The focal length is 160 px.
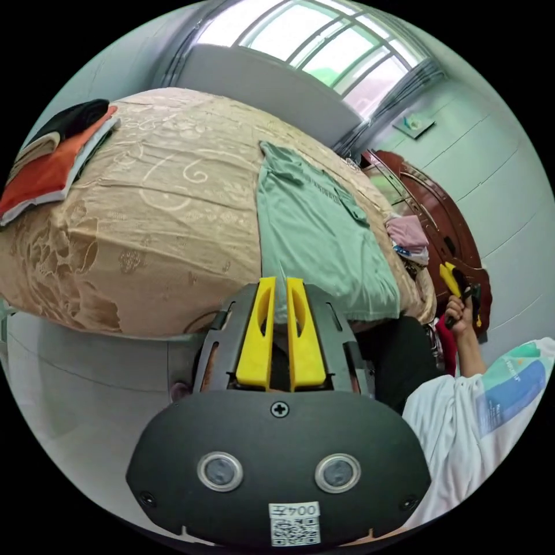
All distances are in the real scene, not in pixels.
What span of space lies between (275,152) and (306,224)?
1.296ft

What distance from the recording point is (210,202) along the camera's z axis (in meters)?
0.261

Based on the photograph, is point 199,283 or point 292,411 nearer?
point 292,411

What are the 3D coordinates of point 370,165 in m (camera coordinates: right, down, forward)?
(1.133, -1.467, 1.534)

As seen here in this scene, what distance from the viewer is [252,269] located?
24.9cm

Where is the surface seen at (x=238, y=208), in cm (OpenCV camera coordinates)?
(-8.1, -14.3, 29.1)

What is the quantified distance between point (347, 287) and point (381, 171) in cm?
196.1

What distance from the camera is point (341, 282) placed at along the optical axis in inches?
14.08

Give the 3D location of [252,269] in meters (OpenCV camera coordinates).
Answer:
(-0.043, -0.020, 0.249)

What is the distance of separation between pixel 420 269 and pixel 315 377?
1.254 metres

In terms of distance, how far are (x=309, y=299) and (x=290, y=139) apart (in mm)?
1153

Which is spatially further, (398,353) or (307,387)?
(398,353)

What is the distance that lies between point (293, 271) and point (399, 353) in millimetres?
522

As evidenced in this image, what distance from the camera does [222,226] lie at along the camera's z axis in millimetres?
251

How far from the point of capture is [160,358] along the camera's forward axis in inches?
21.21

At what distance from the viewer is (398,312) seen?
517 mm

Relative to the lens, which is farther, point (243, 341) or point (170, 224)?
point (170, 224)

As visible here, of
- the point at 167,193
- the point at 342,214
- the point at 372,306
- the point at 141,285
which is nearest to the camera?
the point at 141,285

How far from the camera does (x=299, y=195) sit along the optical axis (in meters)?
0.456

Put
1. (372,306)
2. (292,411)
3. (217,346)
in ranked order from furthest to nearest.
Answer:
(372,306), (217,346), (292,411)

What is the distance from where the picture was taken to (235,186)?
320mm

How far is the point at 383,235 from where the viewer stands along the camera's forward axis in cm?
84.4

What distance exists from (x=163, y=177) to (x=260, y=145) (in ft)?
1.426
